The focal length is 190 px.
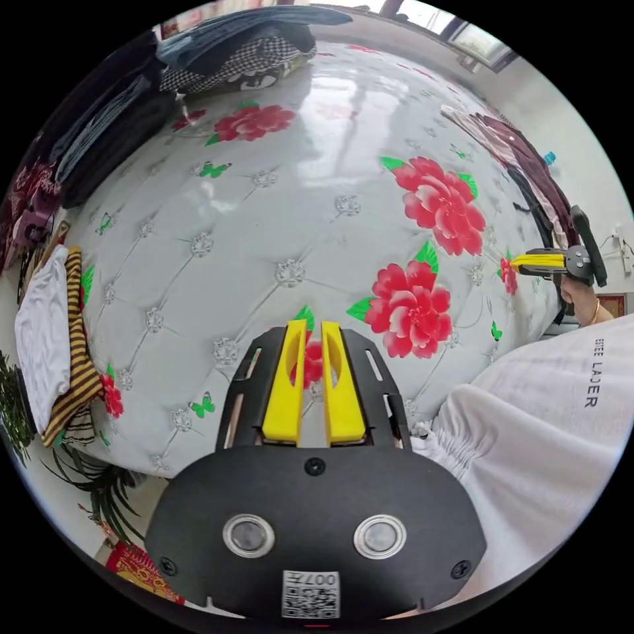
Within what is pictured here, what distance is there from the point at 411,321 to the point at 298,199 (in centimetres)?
21.0

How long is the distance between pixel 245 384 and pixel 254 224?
194 millimetres

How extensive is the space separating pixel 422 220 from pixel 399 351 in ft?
0.619

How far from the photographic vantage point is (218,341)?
19.3 cm

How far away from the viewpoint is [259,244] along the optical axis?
0.198 metres

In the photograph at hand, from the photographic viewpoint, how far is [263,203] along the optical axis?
19.9 centimetres

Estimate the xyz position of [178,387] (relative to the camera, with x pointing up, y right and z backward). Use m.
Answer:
(-0.083, -0.179, -0.185)

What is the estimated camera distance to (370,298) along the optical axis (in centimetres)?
21.2

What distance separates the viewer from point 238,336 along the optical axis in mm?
196

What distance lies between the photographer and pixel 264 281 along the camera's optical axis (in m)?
0.199

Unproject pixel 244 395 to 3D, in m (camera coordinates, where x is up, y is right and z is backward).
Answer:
(-0.031, -0.033, -0.072)

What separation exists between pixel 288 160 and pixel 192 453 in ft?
1.409

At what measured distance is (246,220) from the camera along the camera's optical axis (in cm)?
19.7

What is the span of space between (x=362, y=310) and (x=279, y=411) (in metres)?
0.164

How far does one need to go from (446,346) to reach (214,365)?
0.298 m

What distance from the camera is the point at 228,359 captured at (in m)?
0.194

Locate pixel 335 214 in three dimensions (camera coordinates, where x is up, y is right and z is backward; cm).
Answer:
(13.4, 1.9, -20.8)

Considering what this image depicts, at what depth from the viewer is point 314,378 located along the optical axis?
202mm
